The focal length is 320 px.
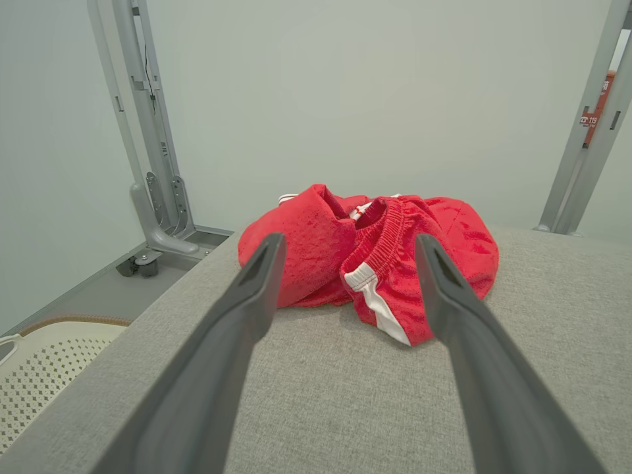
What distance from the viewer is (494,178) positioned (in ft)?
2.222

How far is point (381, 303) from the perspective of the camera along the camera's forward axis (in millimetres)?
255

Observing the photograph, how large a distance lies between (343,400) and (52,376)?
62.2 cm

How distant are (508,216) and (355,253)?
605 mm

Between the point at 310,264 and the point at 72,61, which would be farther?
the point at 72,61

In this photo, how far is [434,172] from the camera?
2.349 ft

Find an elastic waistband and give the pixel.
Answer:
[383,237]

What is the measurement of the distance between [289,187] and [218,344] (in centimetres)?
80.3

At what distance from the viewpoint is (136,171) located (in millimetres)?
879

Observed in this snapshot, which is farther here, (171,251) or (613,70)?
(171,251)

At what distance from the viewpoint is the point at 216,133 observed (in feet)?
2.816

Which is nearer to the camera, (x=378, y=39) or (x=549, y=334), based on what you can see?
(x=549, y=334)

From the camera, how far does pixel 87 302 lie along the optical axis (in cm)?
86.0

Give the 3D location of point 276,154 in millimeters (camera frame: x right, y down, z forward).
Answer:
(-98, -213, 828)

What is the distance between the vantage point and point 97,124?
29.49 inches

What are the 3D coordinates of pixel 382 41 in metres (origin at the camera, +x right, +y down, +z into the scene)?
(0.135, -0.397, 0.627)

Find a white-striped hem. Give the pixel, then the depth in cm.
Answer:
(380, 316), 25.7 cm

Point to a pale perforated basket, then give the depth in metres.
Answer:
(17, 382), 0.546 metres

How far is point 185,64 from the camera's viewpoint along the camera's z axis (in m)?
0.790

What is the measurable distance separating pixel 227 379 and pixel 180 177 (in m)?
1.001
